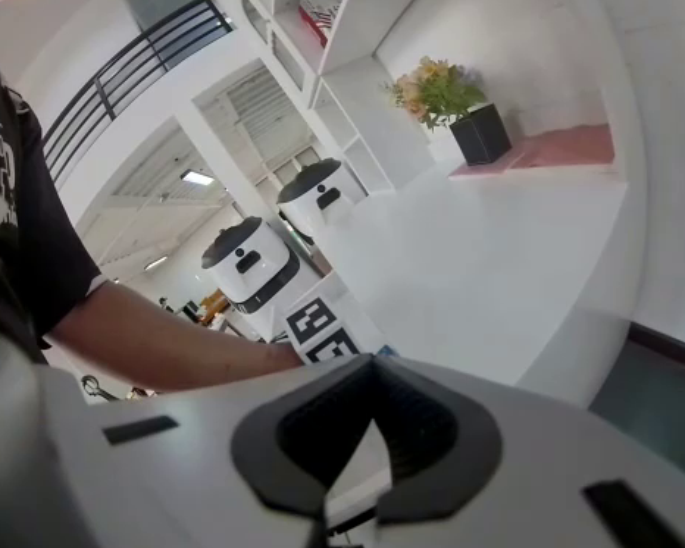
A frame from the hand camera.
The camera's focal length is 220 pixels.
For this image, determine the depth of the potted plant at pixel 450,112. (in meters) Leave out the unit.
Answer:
0.330
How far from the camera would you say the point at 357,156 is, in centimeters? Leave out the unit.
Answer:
93.2
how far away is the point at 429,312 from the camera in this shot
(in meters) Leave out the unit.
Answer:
0.255
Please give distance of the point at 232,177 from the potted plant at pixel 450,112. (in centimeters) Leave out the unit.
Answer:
203.9
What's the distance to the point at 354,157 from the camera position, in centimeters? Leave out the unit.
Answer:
93.8
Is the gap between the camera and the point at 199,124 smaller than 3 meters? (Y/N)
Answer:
Y
